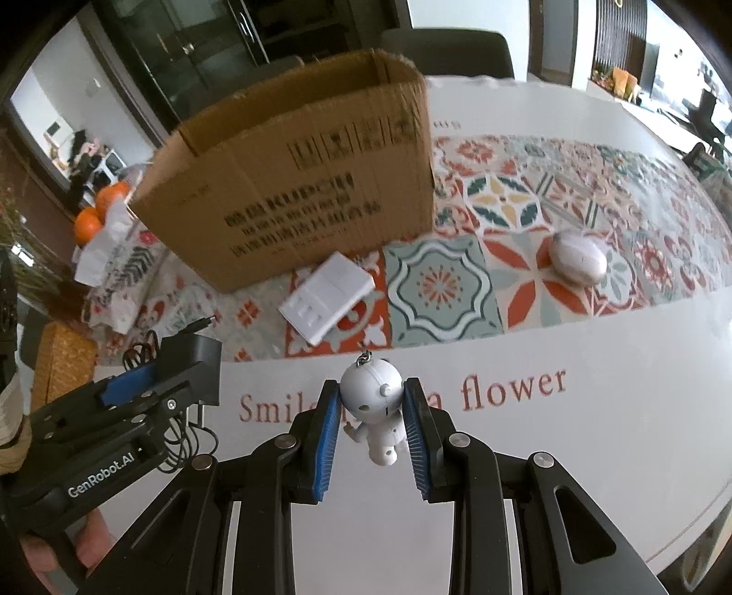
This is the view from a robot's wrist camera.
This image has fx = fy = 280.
What depth does the camera see the spot at [252, 108] at? [inches] Digits only.
Answer:
8.5
Give me the range from the camera to the spot at [364, 479]. [inches] Digits only.
Answer:
7.1
What's the depth to the spot at [564, 385]? [inches] Digits only.
Answer:
7.0
How far are the spot at [364, 479] and the spot at [570, 446] from each other? [inches] Digits only.
Answer:
6.3
The spot at [266, 255] vs the spot at [347, 153]: how much deeper into the scene is the first? [inches] Digits only.
Answer:
2.9
